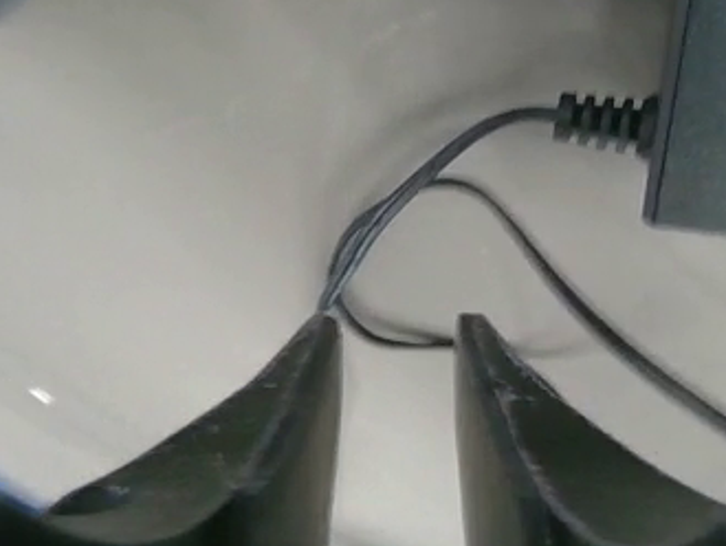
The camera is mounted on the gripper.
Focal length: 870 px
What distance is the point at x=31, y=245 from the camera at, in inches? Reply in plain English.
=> The camera sees the point at x=31, y=245 at a depth of 9.3 inches.
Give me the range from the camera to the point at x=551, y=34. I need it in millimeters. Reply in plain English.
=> The z-distance from the camera to the point at x=551, y=34 is 142 millimeters.
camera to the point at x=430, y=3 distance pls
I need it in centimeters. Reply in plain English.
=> The z-distance from the camera to the point at x=430, y=3 is 14.5 centimeters.
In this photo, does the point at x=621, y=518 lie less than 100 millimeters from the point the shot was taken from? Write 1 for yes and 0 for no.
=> 1
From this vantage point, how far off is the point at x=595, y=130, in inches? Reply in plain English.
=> Relative to the camera, the point at x=595, y=130 sits at a depth of 5.9 inches.
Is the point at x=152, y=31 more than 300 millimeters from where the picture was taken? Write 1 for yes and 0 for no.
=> 0
